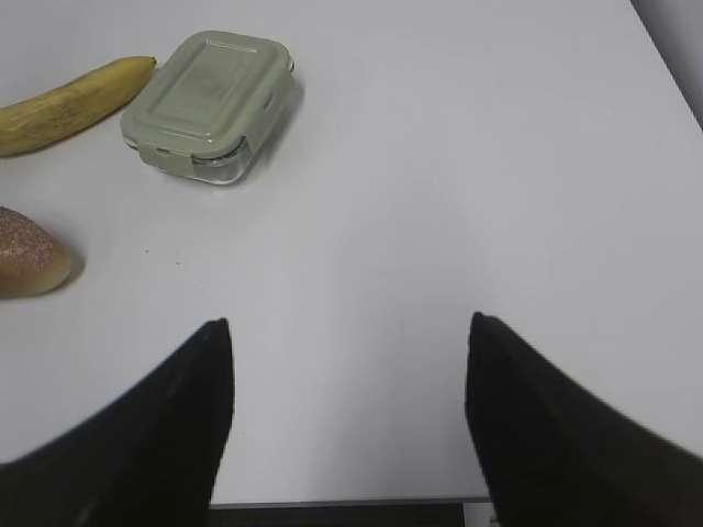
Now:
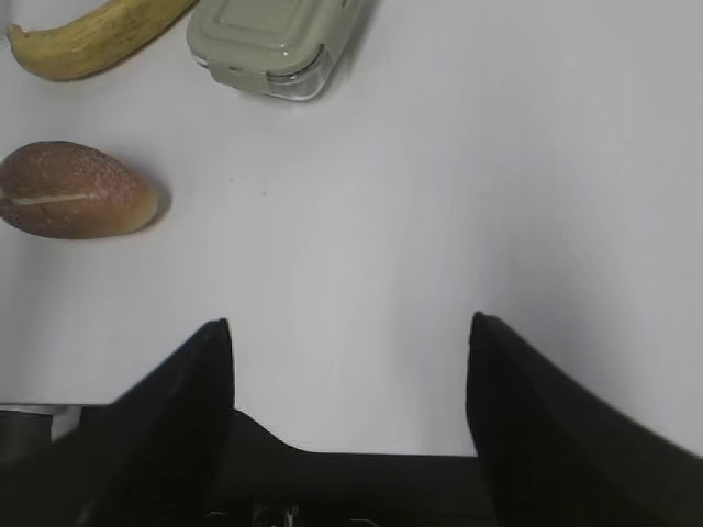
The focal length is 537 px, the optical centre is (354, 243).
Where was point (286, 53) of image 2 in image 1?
[210, 140]
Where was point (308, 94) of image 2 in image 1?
[228, 179]
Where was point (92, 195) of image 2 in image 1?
[7, 252]
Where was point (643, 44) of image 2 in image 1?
[505, 159]
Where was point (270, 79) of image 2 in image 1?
[195, 162]
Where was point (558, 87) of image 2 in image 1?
[440, 187]
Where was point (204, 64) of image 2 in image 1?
[134, 145]
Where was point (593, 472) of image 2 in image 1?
on the gripper
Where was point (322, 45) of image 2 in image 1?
[243, 137]
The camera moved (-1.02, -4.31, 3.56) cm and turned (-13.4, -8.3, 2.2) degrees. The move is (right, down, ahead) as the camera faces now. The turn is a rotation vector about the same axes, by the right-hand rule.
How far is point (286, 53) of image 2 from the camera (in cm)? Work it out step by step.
Match in image 1: (210, 140)
Lens distortion: small
Corrected for the turn = (210, 140) rotated by (13.4, 8.3, -2.2) degrees = (277, 11)
Shift in y = 11 - 53 = -42 px
Pixels from centre = 11 - 243 = -232 px
Depth = (focal length * move down - pixels from centre * move ahead) / shift = (537 * (-4.31) - (-232) * 3.56) / (-42) = (-2314.47 - (-825.92)) / (-42) = -1488.55 / (-42) = 35.4 cm
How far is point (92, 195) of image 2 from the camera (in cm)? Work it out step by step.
Match in image 1: (7, 252)
Lens distortion: small
Corrected for the turn = (7, 252) rotated by (13.4, 8.3, -2.2) degrees = (101, 140)
Shift in y = 140 - 195 = -55 px
Pixels from centre = 140 - 243 = -103 px
Depth = (focal length * move down - pixels from centre * move ahead) / shift = (537 * (-4.31) - (-103) * 3.56) / (-55) = (-2314.47 - (-366.68)) / (-55) = -1947.79 / (-55) = 35.4 cm
